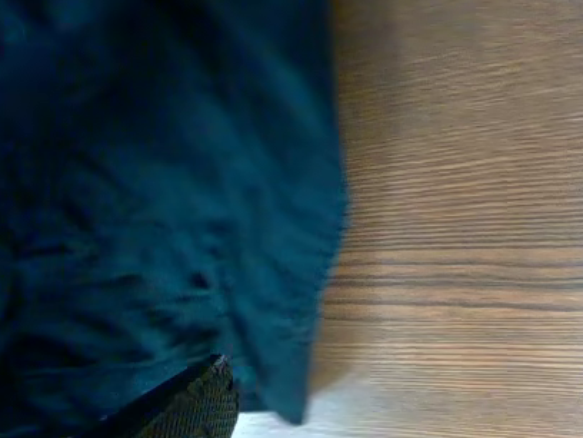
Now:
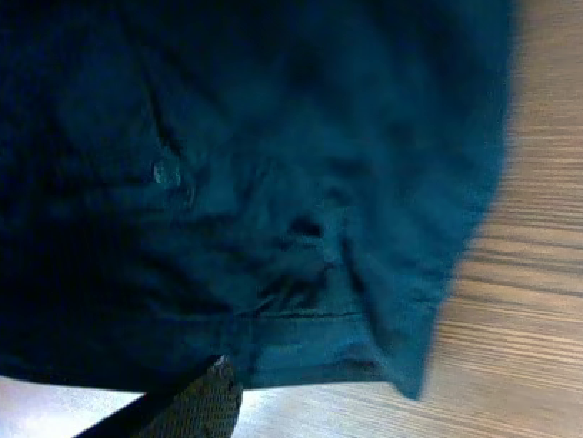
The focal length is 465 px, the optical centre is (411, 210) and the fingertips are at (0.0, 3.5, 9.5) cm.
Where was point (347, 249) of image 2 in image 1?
[229, 298]
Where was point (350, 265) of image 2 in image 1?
[233, 311]
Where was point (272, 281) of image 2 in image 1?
[181, 331]
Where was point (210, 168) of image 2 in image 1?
[114, 236]
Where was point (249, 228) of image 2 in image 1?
[158, 284]
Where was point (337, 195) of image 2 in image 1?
[215, 251]
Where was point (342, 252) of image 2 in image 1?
[226, 301]
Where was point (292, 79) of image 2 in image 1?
[168, 157]
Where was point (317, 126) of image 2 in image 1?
[194, 194]
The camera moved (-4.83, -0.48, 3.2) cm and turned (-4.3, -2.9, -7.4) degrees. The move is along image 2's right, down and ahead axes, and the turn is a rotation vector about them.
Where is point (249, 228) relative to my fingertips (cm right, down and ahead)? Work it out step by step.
Same point in image 1: (158, 284)
Lens distortion: small
Corrected for the turn = (158, 284) rotated by (4.3, 2.9, 7.4) degrees = (184, 217)
Shift in x = 184 - 249 = -65 px
Pixels from centre = 184 - 411 = -227 px
Depth = (focal length · move right - pixels from centre · move ahead) / shift = (465 · (-4.83) - (-227) · 3.2) / (-65) = (-2245.95 - (-726.4)) / (-65) = -1519.55 / (-65) = 23.4 cm
Right of the camera = (x - centre x) · depth / focal length = (249 - 411) · 23.4 / 465 = -8.2 cm
Down from the camera = (y - centre y) · depth / focal length = (228 - 210) · 23.4 / 465 = 0.9 cm
Offset = (right, down, depth) - fingertips = (-8.2, 0.9, 23.4) - (0.0, 3.5, 9.5) = (-8.2, -2.6, 13.9) cm
Would the fingertips close on that exact spot? no
